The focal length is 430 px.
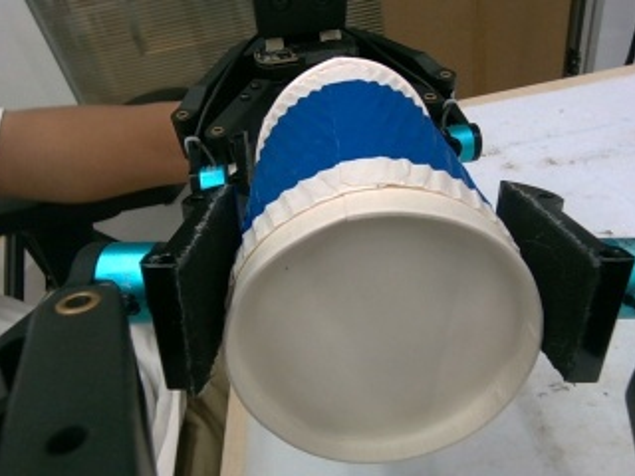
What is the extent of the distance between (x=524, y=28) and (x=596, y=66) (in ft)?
1.15

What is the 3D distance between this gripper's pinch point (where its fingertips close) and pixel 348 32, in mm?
162

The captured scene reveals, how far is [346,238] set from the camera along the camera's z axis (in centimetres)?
7.0

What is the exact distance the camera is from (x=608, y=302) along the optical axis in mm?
72

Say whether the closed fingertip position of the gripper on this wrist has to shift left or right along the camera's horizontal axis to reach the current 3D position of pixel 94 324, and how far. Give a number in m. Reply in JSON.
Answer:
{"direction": "left", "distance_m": 0.045}

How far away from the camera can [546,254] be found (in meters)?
0.09

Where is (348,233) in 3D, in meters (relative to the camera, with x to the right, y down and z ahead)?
(0.005, -0.001, 0.069)

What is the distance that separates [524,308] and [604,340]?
1.6 cm

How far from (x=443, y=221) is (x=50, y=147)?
0.39m

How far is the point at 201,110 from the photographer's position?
0.610 feet

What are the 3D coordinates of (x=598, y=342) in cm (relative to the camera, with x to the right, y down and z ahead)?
(5.1, 1.9, 7.7)

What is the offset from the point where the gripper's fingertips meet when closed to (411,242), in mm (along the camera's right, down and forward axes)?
(3, -8, -41)

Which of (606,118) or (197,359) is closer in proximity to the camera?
(197,359)

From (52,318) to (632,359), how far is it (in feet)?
0.85

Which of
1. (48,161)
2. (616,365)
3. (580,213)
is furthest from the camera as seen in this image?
(48,161)

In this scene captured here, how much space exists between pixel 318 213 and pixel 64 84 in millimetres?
2184

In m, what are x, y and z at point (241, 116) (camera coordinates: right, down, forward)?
(-0.031, -0.050, 0.178)

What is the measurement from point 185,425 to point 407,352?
0.926 ft

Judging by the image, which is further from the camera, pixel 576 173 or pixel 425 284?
pixel 576 173

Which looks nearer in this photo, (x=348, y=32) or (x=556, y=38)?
(x=348, y=32)

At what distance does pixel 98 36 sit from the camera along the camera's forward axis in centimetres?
183.1

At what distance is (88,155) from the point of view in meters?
0.37

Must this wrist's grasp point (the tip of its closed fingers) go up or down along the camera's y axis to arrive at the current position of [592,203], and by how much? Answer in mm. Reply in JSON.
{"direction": "up", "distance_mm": 36}

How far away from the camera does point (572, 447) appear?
187 millimetres

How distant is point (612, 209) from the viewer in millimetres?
322

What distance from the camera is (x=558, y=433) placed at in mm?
194

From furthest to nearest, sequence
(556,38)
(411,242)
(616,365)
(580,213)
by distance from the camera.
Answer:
(556,38) → (580,213) → (616,365) → (411,242)
